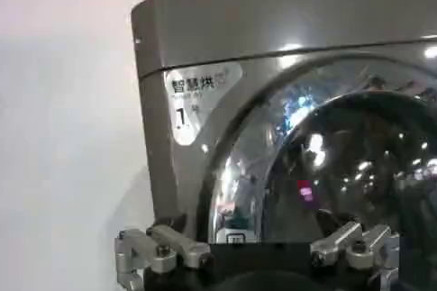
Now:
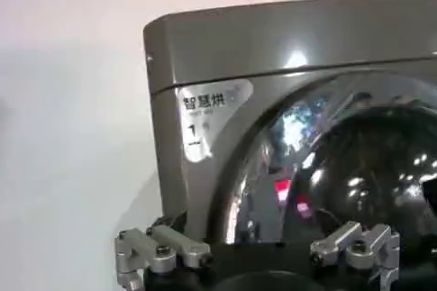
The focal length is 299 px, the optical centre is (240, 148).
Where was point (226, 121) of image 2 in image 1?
[215, 104]
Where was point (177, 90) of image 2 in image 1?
[165, 73]
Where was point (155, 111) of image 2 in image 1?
[143, 95]
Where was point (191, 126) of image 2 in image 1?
[180, 109]
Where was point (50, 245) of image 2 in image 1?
[40, 238]
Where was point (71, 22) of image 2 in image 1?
[58, 11]
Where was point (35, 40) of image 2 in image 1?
[21, 30]
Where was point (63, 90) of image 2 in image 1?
[51, 81]
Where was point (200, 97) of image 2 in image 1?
[189, 80]
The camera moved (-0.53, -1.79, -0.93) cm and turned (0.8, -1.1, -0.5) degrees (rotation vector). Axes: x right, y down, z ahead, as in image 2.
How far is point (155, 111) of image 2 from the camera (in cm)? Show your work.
Match in image 1: (143, 95)
Lens distortion: small
With the camera's turn undone = (143, 95) rotated by (-0.8, 1.1, 0.5) degrees = (150, 99)
Shift in y = 99 - 111 = -12 px
Pixels from centre = 99 - 148 = -49 px
Depth = (focal length * move down - pixels from centre * move ahead) / shift = (299 * (-1.79) - (-49) * (-0.93)) / (-12) = (-535.21 - 45.57) / (-12) = -580.78 / (-12) = 48.4 cm
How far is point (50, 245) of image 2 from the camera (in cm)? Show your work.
Match in image 1: (40, 238)
Lens distortion: small
With the camera's turn undone = (40, 238) rotated by (-0.8, 1.1, 0.5) degrees = (47, 240)
Shift in y = 240 - 245 = -5 px, too small to triangulate
Estimated depth: about 95.3 cm
